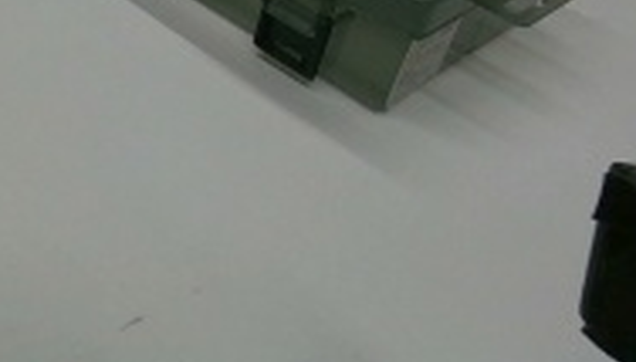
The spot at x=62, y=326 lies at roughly 167 mm from the camera.
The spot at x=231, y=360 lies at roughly 175 mm from the camera.
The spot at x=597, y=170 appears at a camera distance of 272 mm.
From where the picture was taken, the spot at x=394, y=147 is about 252 mm away.
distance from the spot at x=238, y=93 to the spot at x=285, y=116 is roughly 18 mm
